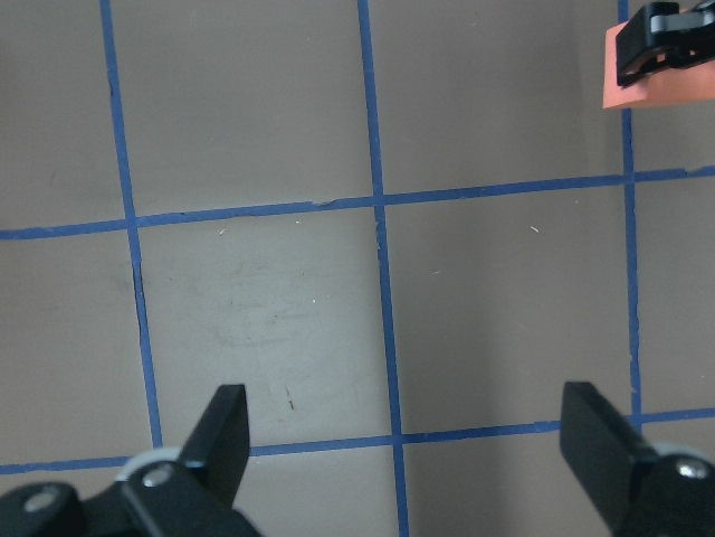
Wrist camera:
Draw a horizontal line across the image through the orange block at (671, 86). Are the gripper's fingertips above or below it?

below

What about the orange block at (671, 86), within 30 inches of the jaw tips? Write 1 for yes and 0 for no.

1

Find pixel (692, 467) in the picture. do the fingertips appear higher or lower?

higher

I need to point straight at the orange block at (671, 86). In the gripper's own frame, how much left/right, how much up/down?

right by 7.2 inches / up by 4.6 inches

